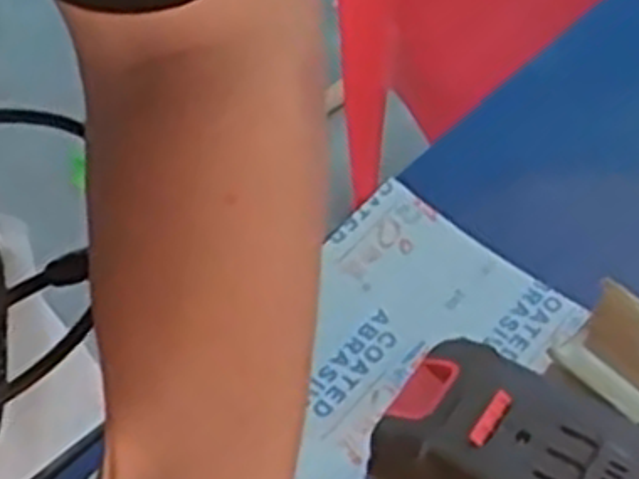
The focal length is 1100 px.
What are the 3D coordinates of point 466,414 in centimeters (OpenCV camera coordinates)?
(5.7, 6.8, 42.2)

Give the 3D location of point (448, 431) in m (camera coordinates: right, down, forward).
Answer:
(0.049, 0.074, 0.418)

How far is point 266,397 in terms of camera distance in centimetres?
34.5

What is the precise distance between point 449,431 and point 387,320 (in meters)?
0.097

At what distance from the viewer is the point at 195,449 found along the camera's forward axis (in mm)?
339

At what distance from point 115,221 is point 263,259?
0.052m

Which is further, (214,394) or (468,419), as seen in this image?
(468,419)

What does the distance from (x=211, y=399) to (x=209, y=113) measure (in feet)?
0.280

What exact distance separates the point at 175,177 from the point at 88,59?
0.163ft

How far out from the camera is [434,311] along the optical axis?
1.660ft

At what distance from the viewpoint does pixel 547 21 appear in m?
1.427

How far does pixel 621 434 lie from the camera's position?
426mm

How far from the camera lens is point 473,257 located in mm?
517

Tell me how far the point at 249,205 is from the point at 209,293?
0.029m

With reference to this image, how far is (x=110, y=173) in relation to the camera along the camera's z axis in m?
0.351

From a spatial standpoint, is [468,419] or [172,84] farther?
[468,419]

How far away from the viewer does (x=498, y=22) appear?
1.519 metres

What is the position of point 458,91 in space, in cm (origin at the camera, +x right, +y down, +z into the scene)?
(20.5, -21.7, 162.7)

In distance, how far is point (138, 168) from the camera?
0.336 meters
